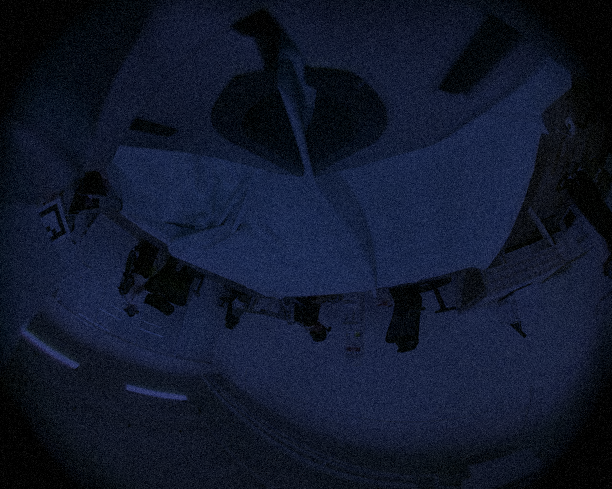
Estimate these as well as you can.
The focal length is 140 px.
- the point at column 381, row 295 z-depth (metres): 1.69
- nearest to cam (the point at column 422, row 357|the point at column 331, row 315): point at column 422, row 357
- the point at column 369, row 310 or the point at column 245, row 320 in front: point at column 369, row 310
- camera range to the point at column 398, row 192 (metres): 0.17
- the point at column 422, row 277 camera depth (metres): 0.39
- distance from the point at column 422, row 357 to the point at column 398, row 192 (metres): 2.23
